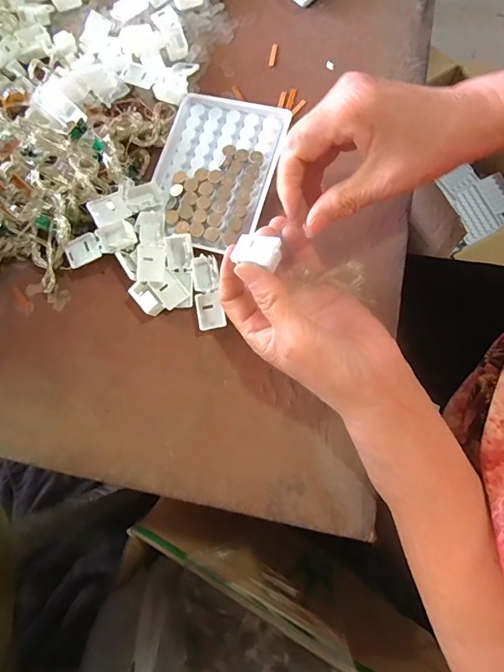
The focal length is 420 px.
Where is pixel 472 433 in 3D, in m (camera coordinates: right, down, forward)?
(0.192, 0.085, 0.364)

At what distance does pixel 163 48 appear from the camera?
1.146 feet

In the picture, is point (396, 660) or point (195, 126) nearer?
point (195, 126)

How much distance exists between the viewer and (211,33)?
1.177ft

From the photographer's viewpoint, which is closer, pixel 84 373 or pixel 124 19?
pixel 84 373

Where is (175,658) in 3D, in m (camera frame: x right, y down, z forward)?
(-0.080, 0.339, 0.464)

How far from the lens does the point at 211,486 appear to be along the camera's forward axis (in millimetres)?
294

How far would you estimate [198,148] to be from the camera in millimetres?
336

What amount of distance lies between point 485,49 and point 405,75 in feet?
3.578

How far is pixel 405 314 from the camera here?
1.801 ft

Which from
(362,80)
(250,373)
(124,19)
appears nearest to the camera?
(362,80)

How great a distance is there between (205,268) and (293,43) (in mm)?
213

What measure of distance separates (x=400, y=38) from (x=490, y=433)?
31.9 centimetres

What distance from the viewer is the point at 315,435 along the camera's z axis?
0.288 m

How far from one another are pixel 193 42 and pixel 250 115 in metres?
0.097

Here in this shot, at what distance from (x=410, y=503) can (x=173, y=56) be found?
1.284 ft

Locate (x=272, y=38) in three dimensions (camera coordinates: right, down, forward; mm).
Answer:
(18, -259, 349)

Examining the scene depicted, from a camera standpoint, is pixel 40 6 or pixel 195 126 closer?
pixel 195 126

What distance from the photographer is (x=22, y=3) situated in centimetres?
38.2

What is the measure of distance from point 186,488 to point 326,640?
1.059 ft

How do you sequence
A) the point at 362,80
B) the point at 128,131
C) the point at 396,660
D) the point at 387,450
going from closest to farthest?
the point at 362,80, the point at 387,450, the point at 128,131, the point at 396,660

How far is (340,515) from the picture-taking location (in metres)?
0.280

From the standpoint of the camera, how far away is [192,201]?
32.2 centimetres
